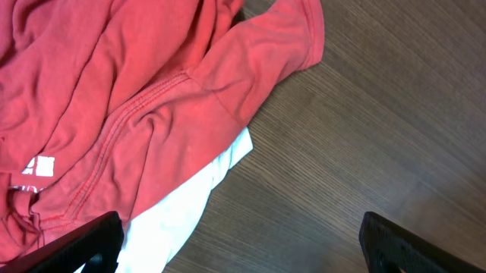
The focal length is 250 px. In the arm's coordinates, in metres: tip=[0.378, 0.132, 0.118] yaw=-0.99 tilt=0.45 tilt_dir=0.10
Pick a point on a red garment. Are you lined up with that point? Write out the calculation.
Red garment: at (137, 84)
Spot straight below the gripper: (211, 167)
Gap right in the image: about -0.056 m
Gap up in the image: about 0.066 m
Image right, in the arm's axes = (cos(yaw), sin(yaw)) = (cos(-0.99), sin(-0.99)) = (0.549, -0.836)
Image up, in the arm's axes = (-sin(yaw), cos(yaw)) = (0.836, 0.549)
Move = gap right * image right + gap up * image up = -0.056 * (0.549, -0.836) + 0.066 * (0.836, 0.549) = (0.024, 0.083) m
New position = tip + move = (0.378, 0.132) + (0.024, 0.083) = (0.402, 0.215) m
Distance to move = sqrt(0.024^2 + 0.083^2) = 0.086 m
Lined up (within 0.02 m)? 0.086 >= 0.02, so no
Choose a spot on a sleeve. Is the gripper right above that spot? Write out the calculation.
Sleeve: at (270, 46)
Spot straight below the gripper: (211, 167)
Gap right in the image: about 0.047 m
Gap up in the image: about 0.102 m
Image right, in the arm's axes = (cos(yaw), sin(yaw)) = (cos(-0.99), sin(-0.99)) = (0.549, -0.836)
Image up, in the arm's axes = (-sin(yaw), cos(yaw)) = (0.836, 0.549)
Move = gap right * image right + gap up * image up = 0.047 * (0.549, -0.836) + 0.102 * (0.836, 0.549) = (0.111, 0.017) m
New position = tip + move = (0.378, 0.132) + (0.111, 0.017) = (0.489, 0.149) m
Distance to move = sqrt(0.111^2 + 0.017^2) = 0.112 m
Lined up (within 0.02 m)? 0.112 >= 0.02, so no
